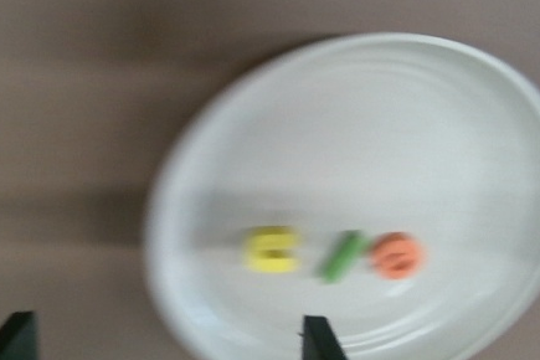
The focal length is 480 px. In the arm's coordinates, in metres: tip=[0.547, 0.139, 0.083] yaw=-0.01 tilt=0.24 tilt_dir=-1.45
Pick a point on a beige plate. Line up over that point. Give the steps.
Beige plate: pixel (451, 139)
Going straight down, the gripper lands at: (176, 229)
Offset right in the picture ~ 0.134 m
Offset up in the picture ~ 0.037 m
Picture right, in the arm's axes = (cos(yaw), sin(yaw)) = (cos(-0.01), sin(-0.01)) = (1.000, -0.010)
Picture up, in the arm's axes = (-sin(yaw), cos(yaw)) = (0.010, 1.000)
Move = offset right * picture right + offset up * picture up = 0.134 * (1.000, -0.010) + 0.037 * (0.010, 1.000) = (0.134, 0.036) m
Target = tip + move = (0.547, 0.139) + (0.134, 0.036) = (0.681, 0.175) m
Length of the move = sqrt(0.134**2 + 0.036**2) = 0.139 m
Lined up before moving (within 0.02 m)? 0.139 >= 0.02, so no
